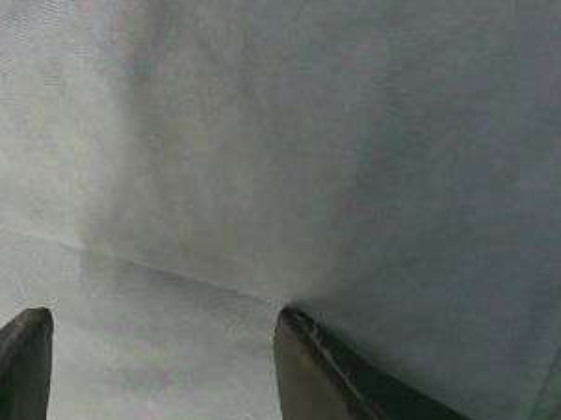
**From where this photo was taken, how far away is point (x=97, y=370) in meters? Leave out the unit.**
0.173

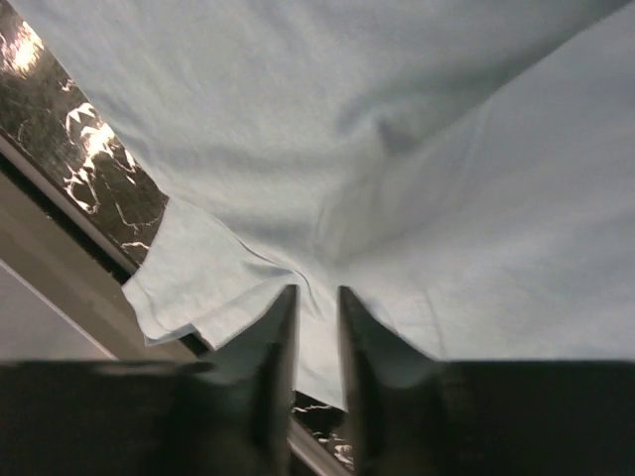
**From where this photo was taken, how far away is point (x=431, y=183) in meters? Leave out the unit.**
0.172

